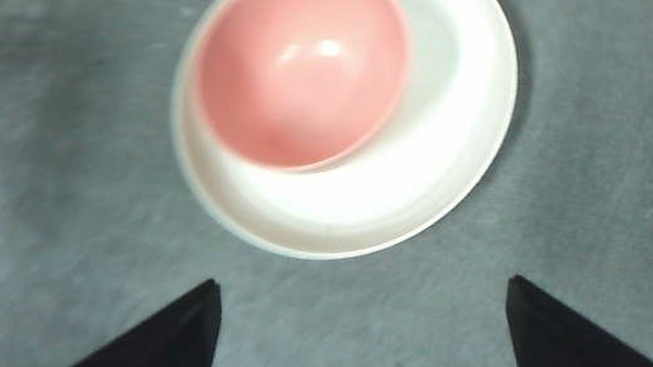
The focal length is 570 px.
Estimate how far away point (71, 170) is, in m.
0.39
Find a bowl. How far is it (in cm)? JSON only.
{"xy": [301, 66], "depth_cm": 37.4}
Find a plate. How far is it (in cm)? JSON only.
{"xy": [454, 123], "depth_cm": 33.8}
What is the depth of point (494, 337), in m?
0.30
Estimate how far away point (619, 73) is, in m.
0.33
